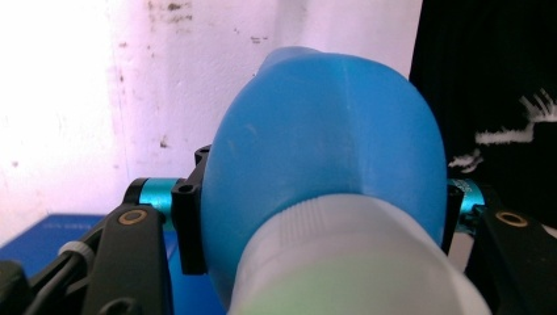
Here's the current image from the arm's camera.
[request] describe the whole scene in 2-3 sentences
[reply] A smooth blue plastic object with a cloudy, ribbed whitish part fills the middle of the view, with black gripper parts with teal accents on both sides. Behind it is a pale wall or panel with dark specks and stains. There's a dark area with white marks on the right and a flat blue surface at the lower left.
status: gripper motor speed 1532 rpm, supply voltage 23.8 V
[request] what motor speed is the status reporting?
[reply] The gripper motor speed is 1532 rpm.
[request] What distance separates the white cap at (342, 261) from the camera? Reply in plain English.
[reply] From the viewpoint of this photo, the white cap at (342, 261) is 0.05 metres away.
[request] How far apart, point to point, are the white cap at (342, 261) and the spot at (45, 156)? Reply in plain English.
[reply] Taking depth into account, the white cap at (342, 261) and the spot at (45, 156) are 0.36 metres apart.
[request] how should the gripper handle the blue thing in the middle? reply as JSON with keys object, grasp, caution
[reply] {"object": "rounded blue plastic object", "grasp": "close the jaws evenly on its left and right sides", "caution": "use moderate force, since the smooth curved surface could slip or the plastic could flex"}
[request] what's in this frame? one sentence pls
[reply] A close-up of a rounded blue plastic object with a translucent whitish cap-like part in front, sitting between the black arms of a gripper.
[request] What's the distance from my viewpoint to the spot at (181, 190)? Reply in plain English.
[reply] From the lens, the spot at (181, 190) is about 0.10 metres away.
